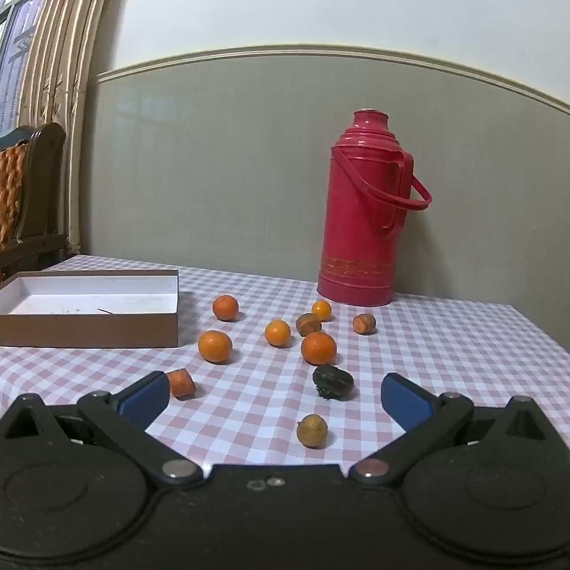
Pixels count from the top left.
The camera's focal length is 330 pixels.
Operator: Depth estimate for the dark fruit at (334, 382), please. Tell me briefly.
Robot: Roughly 0.303 metres from the viewpoint.
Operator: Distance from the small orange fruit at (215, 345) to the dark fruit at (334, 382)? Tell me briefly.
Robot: Close to 0.139 metres.
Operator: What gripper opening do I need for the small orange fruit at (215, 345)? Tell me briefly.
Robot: About 0.039 metres.
